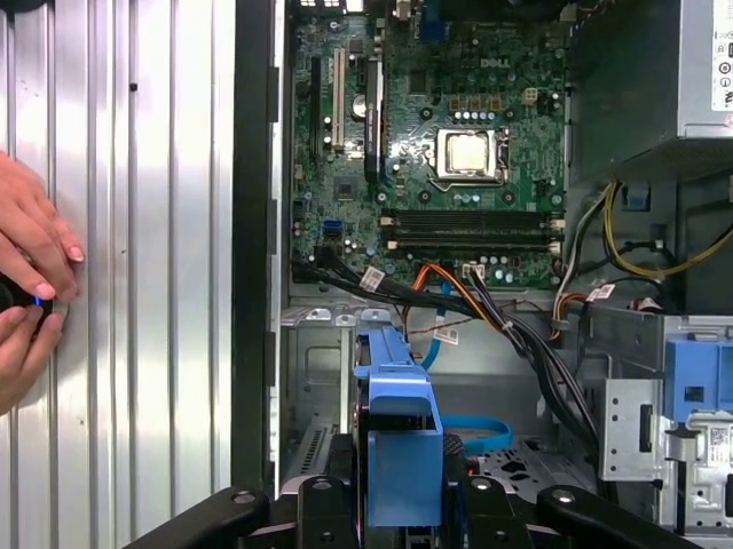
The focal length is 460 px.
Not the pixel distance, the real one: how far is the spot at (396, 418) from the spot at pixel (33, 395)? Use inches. About 18 in.
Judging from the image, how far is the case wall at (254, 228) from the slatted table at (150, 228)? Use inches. About 9 in.
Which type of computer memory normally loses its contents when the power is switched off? RAM (volatile memory)
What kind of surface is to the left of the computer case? It is a silvery, ridged metal surface.
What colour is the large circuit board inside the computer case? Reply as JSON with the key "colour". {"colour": "green"}
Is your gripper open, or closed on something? Closed on something
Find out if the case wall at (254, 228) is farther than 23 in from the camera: No.
